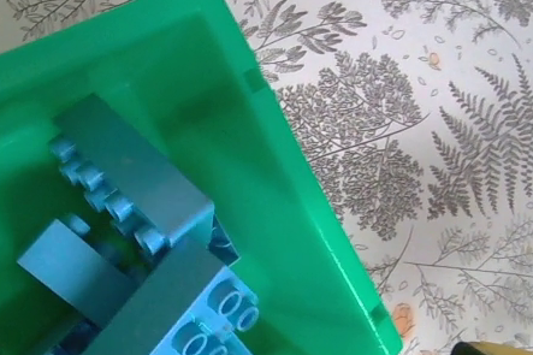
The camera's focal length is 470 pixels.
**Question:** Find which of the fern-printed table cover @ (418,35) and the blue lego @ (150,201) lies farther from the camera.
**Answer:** The fern-printed table cover, it's more distant.

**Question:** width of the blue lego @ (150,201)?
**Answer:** Approximately 2.7 centimetres.

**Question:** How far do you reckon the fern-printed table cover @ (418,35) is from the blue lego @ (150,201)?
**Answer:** 22.2 centimetres

